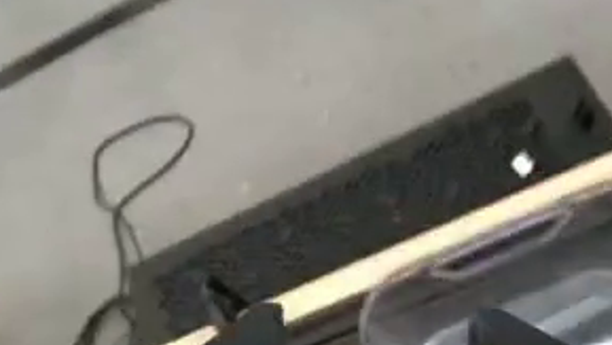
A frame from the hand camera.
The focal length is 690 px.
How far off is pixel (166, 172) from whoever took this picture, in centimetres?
150.1 cm
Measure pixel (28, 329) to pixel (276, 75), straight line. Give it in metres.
0.743 m
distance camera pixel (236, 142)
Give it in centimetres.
148.8 cm
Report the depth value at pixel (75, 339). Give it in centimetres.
130.0 cm
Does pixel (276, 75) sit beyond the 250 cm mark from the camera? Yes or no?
No
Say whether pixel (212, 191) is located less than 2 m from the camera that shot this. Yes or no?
Yes
